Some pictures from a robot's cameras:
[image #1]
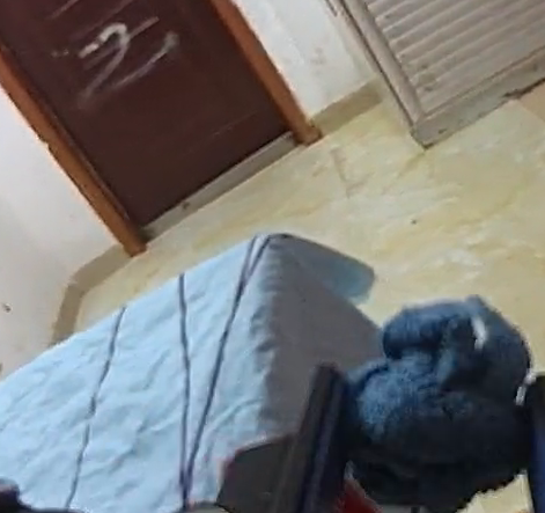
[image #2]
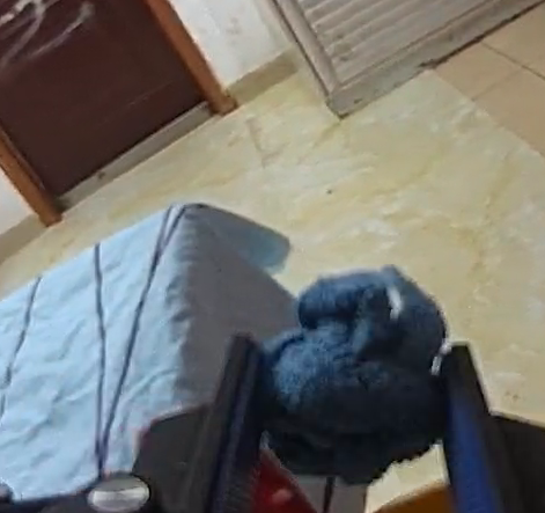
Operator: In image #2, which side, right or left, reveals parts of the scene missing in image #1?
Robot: right
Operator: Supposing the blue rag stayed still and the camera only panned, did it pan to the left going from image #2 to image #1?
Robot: yes
